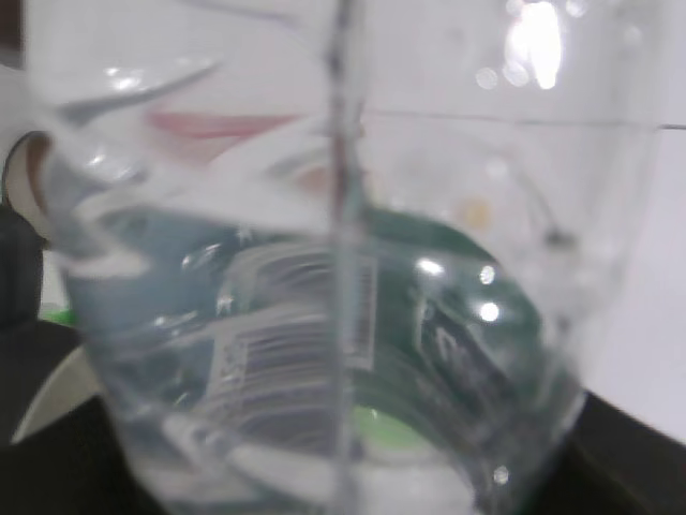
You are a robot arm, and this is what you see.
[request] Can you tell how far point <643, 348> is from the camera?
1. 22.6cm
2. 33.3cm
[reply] 2
